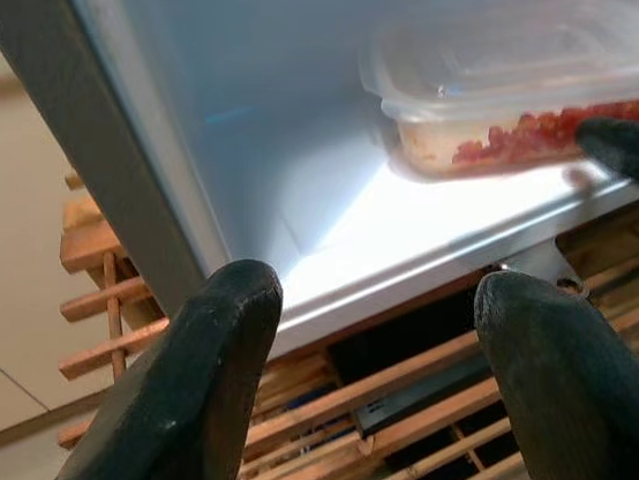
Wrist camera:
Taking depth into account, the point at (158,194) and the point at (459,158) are 18.5 centimetres apart.
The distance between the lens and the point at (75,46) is 11.8 centimetres.
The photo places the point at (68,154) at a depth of 13.3 centimetres.
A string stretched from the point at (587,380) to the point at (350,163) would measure 25.1 centimetres.
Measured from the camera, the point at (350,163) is 30.2 centimetres away.
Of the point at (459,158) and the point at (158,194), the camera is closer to the point at (158,194).
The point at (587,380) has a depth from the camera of 6.0 centimetres.
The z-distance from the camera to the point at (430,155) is 27.2 centimetres.
